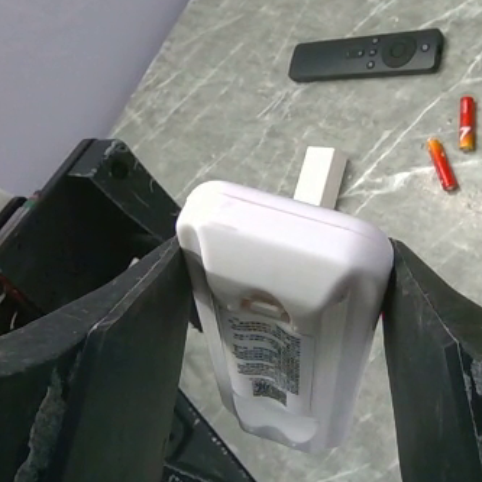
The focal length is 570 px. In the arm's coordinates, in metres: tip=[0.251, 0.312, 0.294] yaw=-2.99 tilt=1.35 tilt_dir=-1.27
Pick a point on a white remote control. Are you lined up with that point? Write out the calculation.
White remote control: at (288, 343)
Where the gripper would land, going straight down: (285, 251)
Offset right in the image ≈ 0.001 m
Offset up in the image ≈ -0.024 m
Image right, in the arm's axes = (cos(yaw), sin(yaw)) = (cos(-2.99), sin(-2.99)) = (-0.989, -0.151)
Image up, in the arm's axes = (-sin(yaw), cos(yaw)) = (0.151, -0.989)
Move = offset right × image right + offset up × image up = 0.001 × (-0.989, -0.151) + (-0.024) × (0.151, -0.989) = (-0.005, 0.024) m
Goal = tip + move = (0.251, 0.312) + (-0.005, 0.024) = (0.246, 0.336) m
Distance to move = √((-0.005)² + 0.024²) = 0.025 m
Lined up (within 0.02 m)? 0.025 ≥ 0.02, so no
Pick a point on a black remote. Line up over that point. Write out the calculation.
Black remote: at (365, 55)
Where the gripper would land, going straight down: (285, 251)
Offset right in the image ≈ -0.106 m (measured in the arm's xy plane; from this camera angle, the point appears right of the landing spot)
Offset up in the image ≈ 0.267 m
Image right, in the arm's axes = (cos(yaw), sin(yaw)) = (cos(-2.99), sin(-2.99)) = (-0.989, -0.151)
Image up, in the arm's axes = (-sin(yaw), cos(yaw)) = (0.151, -0.989)
Move = offset right × image right + offset up × image up = -0.106 × (-0.989, -0.151) + 0.267 × (0.151, -0.989) = (0.145, -0.248) m
Goal = tip + move = (0.251, 0.312) + (0.145, -0.248) = (0.396, 0.064) m
Distance to move = √(0.145² + (-0.248)²) = 0.287 m
Lined up already (within 0.02 m)? 0.287 ≥ 0.02, so no
